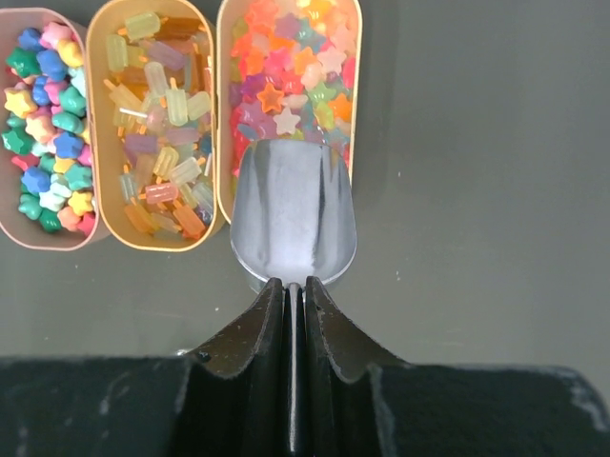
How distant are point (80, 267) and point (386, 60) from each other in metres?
0.342

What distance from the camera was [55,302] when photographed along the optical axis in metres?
0.380

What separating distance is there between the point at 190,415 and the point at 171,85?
1.025 ft

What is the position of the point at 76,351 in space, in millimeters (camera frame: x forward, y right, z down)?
(388, -240, 126)

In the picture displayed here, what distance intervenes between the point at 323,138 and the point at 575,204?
0.205 m

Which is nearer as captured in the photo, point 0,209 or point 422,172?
point 422,172

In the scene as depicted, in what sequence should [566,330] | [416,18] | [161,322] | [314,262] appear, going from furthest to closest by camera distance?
1. [161,322]
2. [566,330]
3. [416,18]
4. [314,262]

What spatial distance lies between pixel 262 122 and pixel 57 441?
28.6 centimetres

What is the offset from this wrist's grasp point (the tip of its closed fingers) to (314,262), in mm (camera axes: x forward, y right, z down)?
(20, 8, -6)

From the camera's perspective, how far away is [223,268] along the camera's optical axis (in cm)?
34.5

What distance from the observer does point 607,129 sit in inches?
10.92

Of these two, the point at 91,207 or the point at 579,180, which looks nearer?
the point at 579,180

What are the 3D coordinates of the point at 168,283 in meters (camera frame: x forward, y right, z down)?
(0.356, -0.131, 0.049)

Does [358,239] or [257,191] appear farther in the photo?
[358,239]

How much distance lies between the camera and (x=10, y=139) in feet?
1.049

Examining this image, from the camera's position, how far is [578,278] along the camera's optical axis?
0.989ft

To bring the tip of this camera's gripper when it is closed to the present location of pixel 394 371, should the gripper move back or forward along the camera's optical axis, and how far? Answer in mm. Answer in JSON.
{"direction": "back", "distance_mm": 116}

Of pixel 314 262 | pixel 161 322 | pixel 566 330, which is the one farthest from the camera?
pixel 161 322

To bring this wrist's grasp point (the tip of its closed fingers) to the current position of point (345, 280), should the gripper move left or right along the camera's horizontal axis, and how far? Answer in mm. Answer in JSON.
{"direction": "right", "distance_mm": 39}

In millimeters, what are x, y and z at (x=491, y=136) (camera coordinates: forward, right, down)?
(290, 146, -74)

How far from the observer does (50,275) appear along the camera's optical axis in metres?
0.375

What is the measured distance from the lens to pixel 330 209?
18.1 cm

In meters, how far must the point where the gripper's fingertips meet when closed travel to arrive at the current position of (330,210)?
0.046

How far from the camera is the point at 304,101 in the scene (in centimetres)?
29.1

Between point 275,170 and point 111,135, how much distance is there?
19.5 cm

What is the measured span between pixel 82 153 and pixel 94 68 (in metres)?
0.075

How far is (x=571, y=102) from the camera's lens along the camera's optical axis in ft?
0.909
